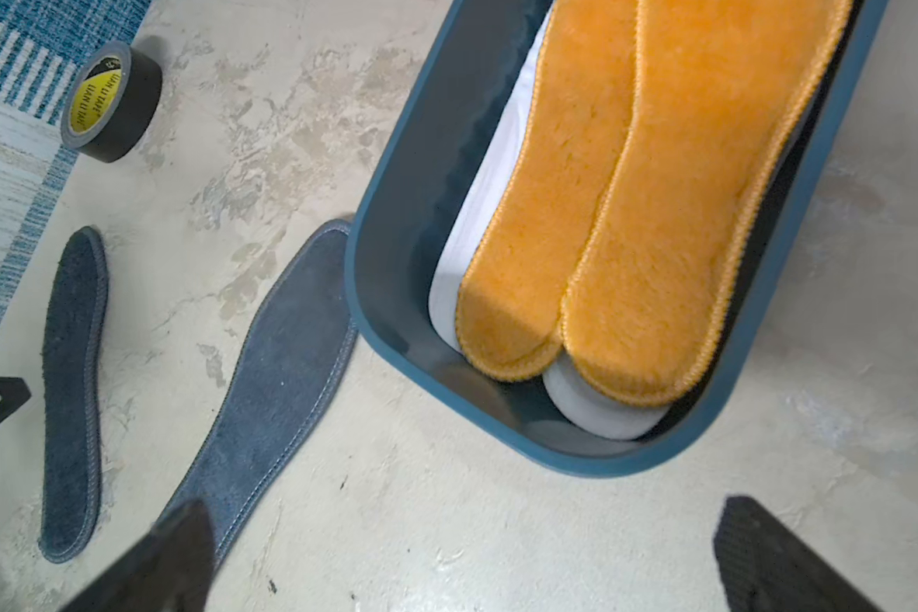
### how far do my fingers have to go to hit the dark teal storage box at (436, 150), each way
Use centimeters. Roughly is fine. Digits only. Use signs: + is right and up and forward.
-2, 1, 19

### You're trying to reach the white insole at (617, 422). Move left or right?
right

### Distance from the jaw tips to the white insole at (617, 422) along the approach axis (centimeters)? Roughly is fine. Digits only.
9

